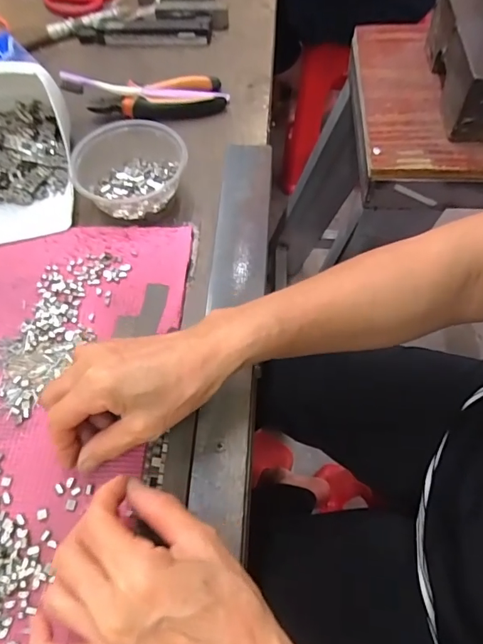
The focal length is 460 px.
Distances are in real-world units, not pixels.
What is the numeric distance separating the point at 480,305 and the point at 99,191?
357mm

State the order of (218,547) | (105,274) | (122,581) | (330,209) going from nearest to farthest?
(122,581), (218,547), (105,274), (330,209)

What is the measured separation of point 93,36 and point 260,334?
0.535m

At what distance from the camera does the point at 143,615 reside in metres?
0.220

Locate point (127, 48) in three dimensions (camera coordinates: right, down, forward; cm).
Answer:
(-15.2, -36.3, 61.4)

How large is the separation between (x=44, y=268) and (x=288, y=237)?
2.461 ft

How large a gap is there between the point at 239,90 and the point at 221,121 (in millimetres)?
70

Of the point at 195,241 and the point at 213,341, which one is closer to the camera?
the point at 213,341

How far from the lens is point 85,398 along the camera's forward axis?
0.906 feet

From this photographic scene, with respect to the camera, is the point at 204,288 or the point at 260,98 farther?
the point at 260,98

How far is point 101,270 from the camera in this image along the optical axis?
0.411 metres

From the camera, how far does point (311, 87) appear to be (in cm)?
125.4

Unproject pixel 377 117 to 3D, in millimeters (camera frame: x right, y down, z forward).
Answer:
(169, -254, 576)

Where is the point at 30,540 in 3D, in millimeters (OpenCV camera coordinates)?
(-139, 144, 305)

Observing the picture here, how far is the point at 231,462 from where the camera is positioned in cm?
34.0

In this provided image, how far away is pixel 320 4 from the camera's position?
1.033 metres

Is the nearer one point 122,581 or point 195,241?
point 122,581

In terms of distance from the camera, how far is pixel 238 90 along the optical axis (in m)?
0.561

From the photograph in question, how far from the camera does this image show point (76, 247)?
42.8 centimetres

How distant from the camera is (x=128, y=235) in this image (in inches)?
17.05

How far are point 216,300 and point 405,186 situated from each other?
0.979 ft

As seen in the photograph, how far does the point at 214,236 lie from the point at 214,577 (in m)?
0.296

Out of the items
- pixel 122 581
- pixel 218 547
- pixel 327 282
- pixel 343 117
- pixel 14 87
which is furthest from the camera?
pixel 343 117
